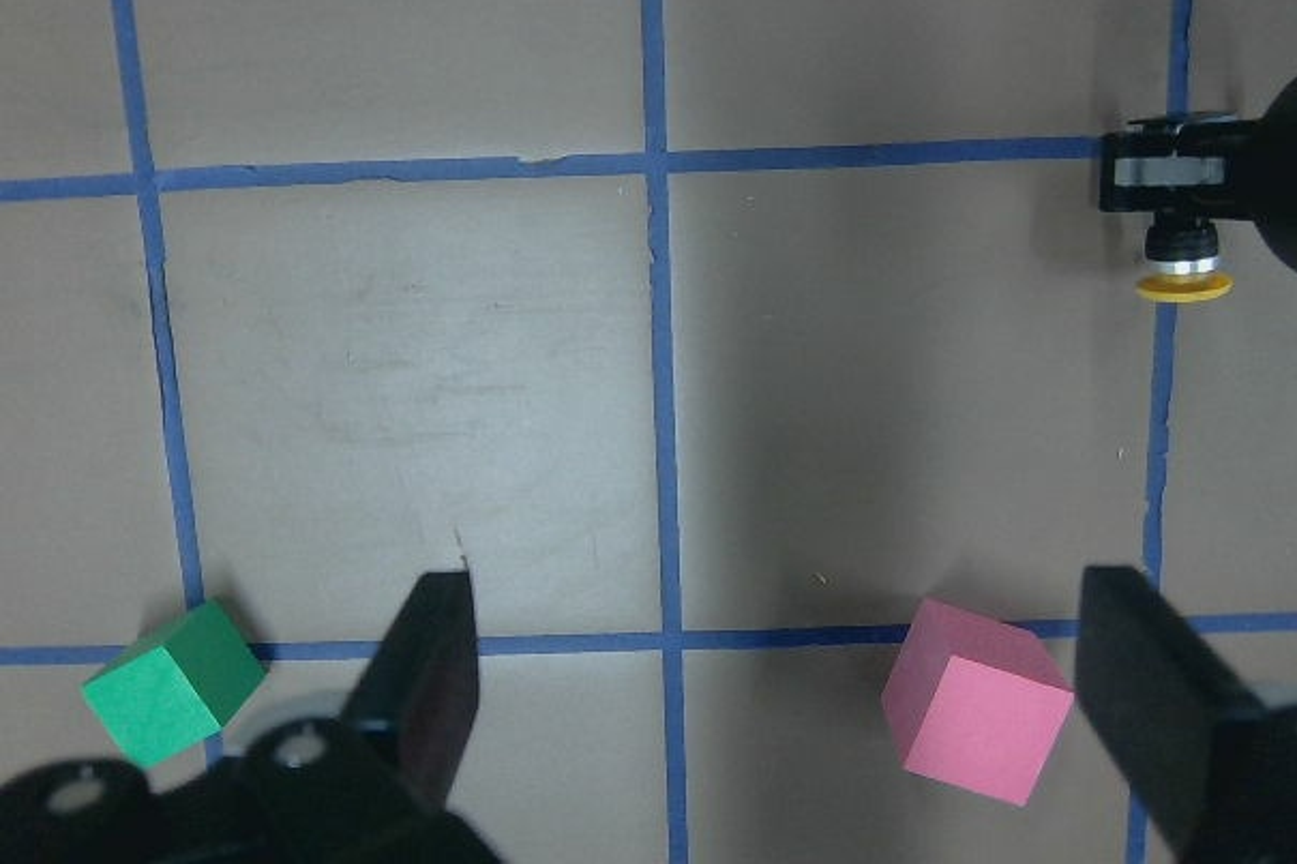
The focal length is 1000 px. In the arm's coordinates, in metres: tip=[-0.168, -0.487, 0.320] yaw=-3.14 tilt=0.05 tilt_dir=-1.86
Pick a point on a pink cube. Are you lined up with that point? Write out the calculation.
Pink cube: at (978, 697)
Where the gripper would land: (733, 326)
Error right in the image ~ 0.104 m
Error up in the image ~ -0.158 m
Image right, in the arm's axes = (cos(yaw), sin(yaw)) = (cos(-3.14), sin(-3.14)) = (-1.000, -0.002)
Image up, in the arm's axes = (-sin(yaw), cos(yaw)) = (0.002, -1.000)
Move = error right * image right + error up * image up = 0.104 * (-1.000, -0.002) + (-0.158) * (0.002, -1.000) = (-0.104, 0.158) m
New position = tip + move = (-0.168, -0.487) + (-0.104, 0.158) = (-0.272, -0.329) m
Length of the move = sqrt((-0.104)**2 + 0.158**2) = 0.189 m
Lined up (within 0.02 m)? 0.189 >= 0.02, so no
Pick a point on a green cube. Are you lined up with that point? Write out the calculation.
Green cube: at (183, 680)
Where the gripper would land: (733, 326)
Error right in the image ~ -0.249 m
Error up in the image ~ -0.151 m
Image right, in the arm's axes = (cos(yaw), sin(yaw)) = (cos(-3.14), sin(-3.14)) = (-1.000, -0.002)
Image up, in the arm's axes = (-sin(yaw), cos(yaw)) = (0.002, -1.000)
Move = error right * image right + error up * image up = -0.249 * (-1.000, -0.002) + (-0.151) * (0.002, -1.000) = (0.249, 0.151) m
New position = tip + move = (-0.168, -0.487) + (0.249, 0.151) = (0.081, -0.336) m
Length of the move = sqrt(0.249**2 + 0.151**2) = 0.291 m
Lined up (within 0.02 m)? 0.291 >= 0.02, so no
